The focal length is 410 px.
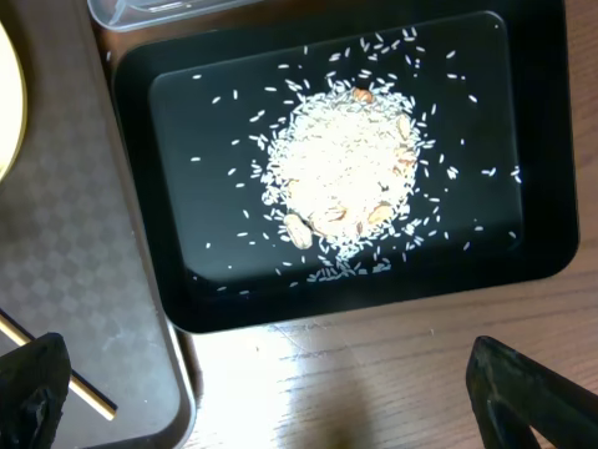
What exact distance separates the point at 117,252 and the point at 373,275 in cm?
19.0

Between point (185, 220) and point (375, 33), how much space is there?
0.185 meters

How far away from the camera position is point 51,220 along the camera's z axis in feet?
0.926

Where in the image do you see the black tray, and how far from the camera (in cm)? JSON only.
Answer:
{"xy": [204, 150], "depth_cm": 28.2}

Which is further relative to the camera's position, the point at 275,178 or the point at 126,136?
the point at 275,178

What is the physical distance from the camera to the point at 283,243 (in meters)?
0.297

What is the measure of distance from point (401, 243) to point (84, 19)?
27.2cm

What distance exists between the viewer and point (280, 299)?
0.977ft

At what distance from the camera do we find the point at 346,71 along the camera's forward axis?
0.918 ft

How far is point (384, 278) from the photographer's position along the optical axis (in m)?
0.304

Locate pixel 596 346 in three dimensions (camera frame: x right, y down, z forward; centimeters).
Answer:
(22.6, 9.3, 32.9)

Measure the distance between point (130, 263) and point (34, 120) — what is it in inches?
4.84

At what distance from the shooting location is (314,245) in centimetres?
29.8

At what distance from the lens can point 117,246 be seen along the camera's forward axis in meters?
0.288

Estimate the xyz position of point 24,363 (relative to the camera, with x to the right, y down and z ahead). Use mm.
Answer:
(-54, 27, 74)

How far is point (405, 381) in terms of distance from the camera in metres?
0.324

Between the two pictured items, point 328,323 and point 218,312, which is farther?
point 328,323

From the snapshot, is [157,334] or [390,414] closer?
[157,334]
